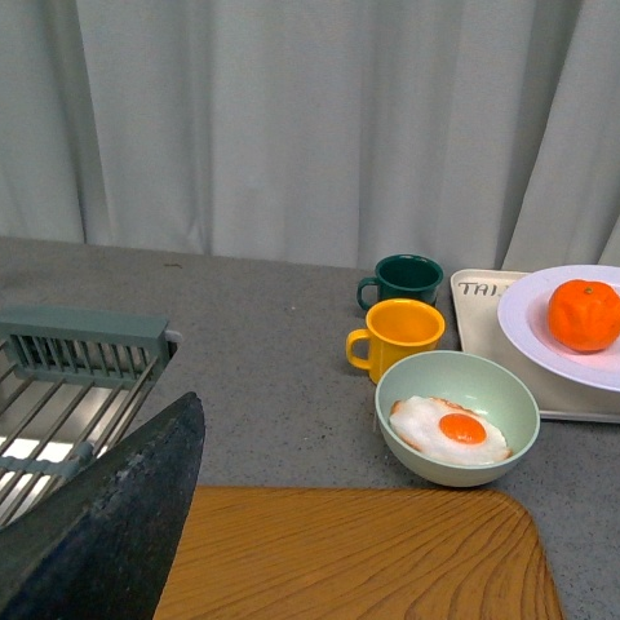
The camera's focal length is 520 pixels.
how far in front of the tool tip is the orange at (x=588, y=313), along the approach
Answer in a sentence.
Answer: Counting only the direction the gripper points, the orange at (x=588, y=313) is ahead of the jaw tips by 35.4 cm.
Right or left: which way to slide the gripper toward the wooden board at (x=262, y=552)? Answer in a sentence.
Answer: To reach the wooden board, the hand has to go left.
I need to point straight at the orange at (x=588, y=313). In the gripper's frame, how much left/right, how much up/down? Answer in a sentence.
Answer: It's 20.5 cm to the right and 17.5 cm down in the gripper's frame.
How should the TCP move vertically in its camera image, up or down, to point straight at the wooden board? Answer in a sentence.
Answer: For pointing at the wooden board, the required shift in the wrist image is down.
